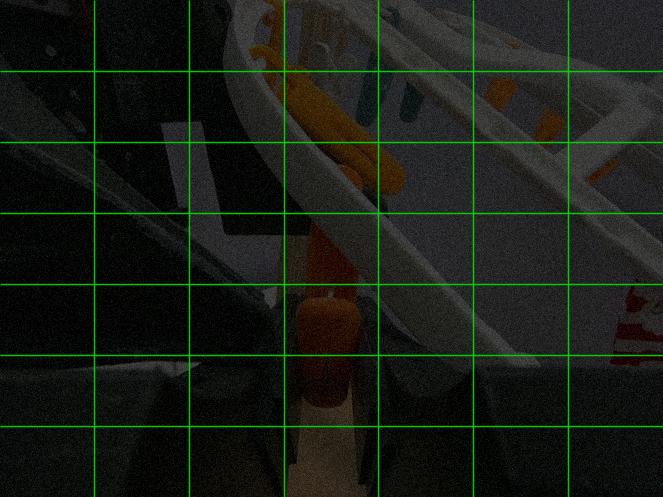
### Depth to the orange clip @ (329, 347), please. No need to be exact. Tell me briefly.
The depth is 10 cm.

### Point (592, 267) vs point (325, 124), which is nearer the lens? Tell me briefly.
It's point (325, 124).

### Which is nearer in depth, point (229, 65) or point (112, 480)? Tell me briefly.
It looks like point (112, 480) is nearer.

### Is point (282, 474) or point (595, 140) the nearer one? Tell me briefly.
Point (282, 474) is nearer the lens.

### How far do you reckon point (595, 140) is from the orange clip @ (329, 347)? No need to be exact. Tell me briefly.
They're about 18 cm apart.

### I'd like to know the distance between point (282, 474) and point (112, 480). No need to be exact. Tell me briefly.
Straight line: 8 cm.

